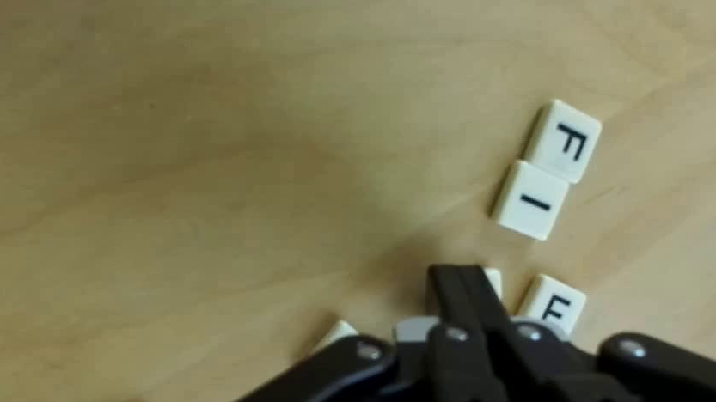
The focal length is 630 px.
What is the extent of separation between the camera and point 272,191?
0.152 m

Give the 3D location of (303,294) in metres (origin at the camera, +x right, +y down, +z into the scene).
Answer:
(-0.014, 0.024, 0.160)

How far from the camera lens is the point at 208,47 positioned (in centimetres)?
14.1

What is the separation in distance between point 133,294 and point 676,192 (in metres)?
0.165

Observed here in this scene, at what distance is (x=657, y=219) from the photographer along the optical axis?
0.201m

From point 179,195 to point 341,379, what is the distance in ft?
0.199

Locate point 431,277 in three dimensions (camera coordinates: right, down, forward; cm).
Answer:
(1.9, 2.0, 16.1)

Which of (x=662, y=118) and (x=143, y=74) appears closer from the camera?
(x=143, y=74)

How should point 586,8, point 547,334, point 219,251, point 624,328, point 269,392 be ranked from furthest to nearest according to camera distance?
point 624,328, point 586,8, point 219,251, point 547,334, point 269,392

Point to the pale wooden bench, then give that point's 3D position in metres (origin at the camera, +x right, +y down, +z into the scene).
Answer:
[136,174], at (-0.049, -0.006, 0.139)

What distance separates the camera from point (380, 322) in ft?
0.557

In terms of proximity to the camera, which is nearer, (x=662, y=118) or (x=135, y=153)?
(x=135, y=153)

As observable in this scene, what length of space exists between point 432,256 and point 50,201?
9.5 cm

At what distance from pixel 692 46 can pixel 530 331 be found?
117 mm

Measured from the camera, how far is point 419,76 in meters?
0.161

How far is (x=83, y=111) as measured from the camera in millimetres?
133

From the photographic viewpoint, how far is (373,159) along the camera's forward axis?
16.1 centimetres

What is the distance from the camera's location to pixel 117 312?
0.470 ft
